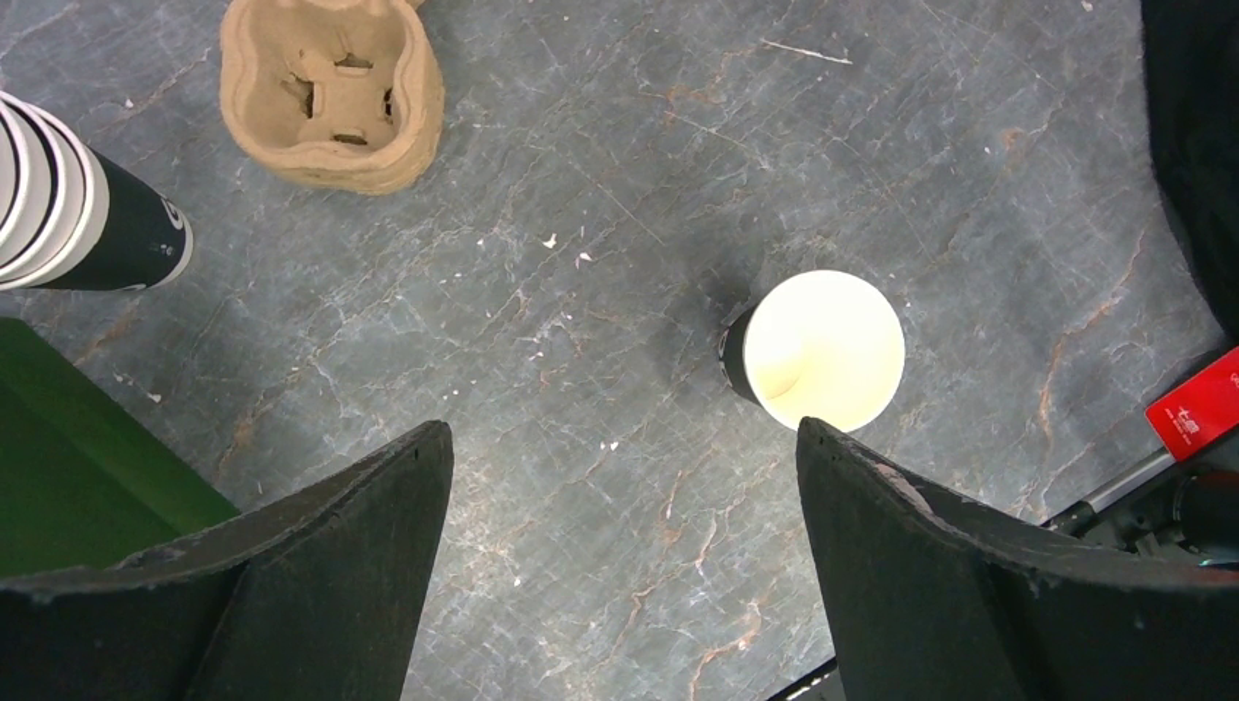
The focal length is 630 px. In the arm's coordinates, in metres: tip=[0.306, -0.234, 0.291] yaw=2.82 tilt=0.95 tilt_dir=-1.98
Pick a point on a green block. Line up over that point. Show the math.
Green block: pixel (72, 438)
Where the gripper would land: (579, 405)
Gap right in the picture ≈ -0.274 m
Gap up in the picture ≈ -0.013 m
Picture right, in the arm's axes = (cos(yaw), sin(yaw)) = (cos(2.82), sin(2.82)) = (-0.949, 0.316)
Picture up, in the arm's axes = (-sin(yaw), cos(yaw)) = (-0.316, -0.949)
Move = gap right * picture right + gap up * picture up = -0.274 * (-0.949, 0.316) + (-0.013) * (-0.316, -0.949) = (0.264, -0.074) m
New position = tip + move = (0.306, -0.234) + (0.264, -0.074) = (0.570, -0.308) m
Length of the move = sqrt(0.264^2 + (-0.074)^2) = 0.274 m
Lined up already (within 0.02 m)? 0.274 >= 0.02, so no
